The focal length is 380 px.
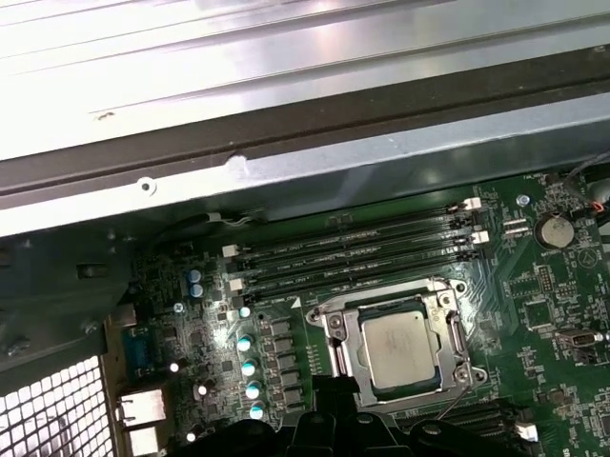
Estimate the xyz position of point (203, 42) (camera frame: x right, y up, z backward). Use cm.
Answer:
(-7.5, 14.2, -27.7)

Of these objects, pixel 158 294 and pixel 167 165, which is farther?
pixel 158 294

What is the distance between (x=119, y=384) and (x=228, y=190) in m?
0.175

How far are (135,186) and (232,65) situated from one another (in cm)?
21.6

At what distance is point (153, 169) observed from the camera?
0.093 meters

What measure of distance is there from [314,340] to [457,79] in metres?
0.180

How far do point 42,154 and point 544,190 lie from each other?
267mm

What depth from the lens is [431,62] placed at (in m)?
0.276

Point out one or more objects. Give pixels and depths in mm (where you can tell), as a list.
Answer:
- cpu (400, 347): 227 mm
- thin wire lever (457, 398)
- cover (342, 344): 229 mm

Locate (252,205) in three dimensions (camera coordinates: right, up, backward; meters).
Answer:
(-0.028, 0.015, -0.197)

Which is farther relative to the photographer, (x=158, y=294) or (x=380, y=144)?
(x=158, y=294)

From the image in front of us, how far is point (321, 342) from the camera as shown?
235 millimetres

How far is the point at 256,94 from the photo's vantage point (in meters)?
0.277

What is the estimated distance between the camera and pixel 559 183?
0.242 meters

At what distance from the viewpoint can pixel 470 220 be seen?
0.226 meters

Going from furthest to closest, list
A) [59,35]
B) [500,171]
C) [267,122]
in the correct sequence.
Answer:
1. [59,35]
2. [500,171]
3. [267,122]

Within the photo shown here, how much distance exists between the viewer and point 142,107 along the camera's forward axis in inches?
10.92

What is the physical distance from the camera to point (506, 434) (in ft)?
0.732
